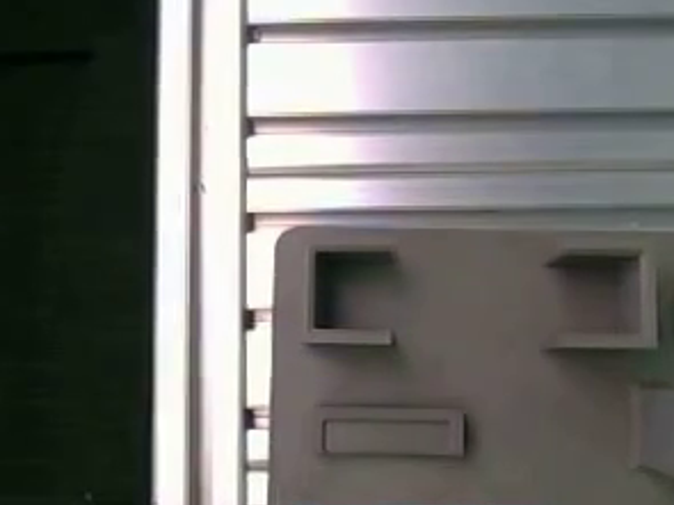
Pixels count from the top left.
[request] How do the spot at pixel column 55, row 142 and the spot at pixel column 474, row 119 compare, which is closer to the camera?
[reply] the spot at pixel column 474, row 119
[request] Is the spot at pixel column 293, row 101 farther from the camera than the spot at pixel column 135, row 323?
[reply] no
[request] distance camera the spot at pixel column 389, row 435
[reply] around 34.4 cm
